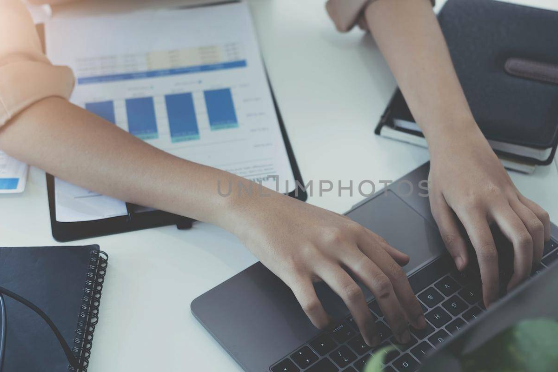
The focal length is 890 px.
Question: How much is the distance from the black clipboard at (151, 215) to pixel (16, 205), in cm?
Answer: I'd say 13.9 centimeters.

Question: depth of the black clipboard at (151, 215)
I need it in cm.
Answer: I'd estimate 86.9 centimeters.

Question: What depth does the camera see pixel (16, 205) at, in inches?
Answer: Close to 34.8 inches.

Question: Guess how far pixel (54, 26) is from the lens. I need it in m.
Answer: It's 1.050 meters away.

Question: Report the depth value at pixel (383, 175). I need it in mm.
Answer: Roughly 925 millimeters from the viewpoint.

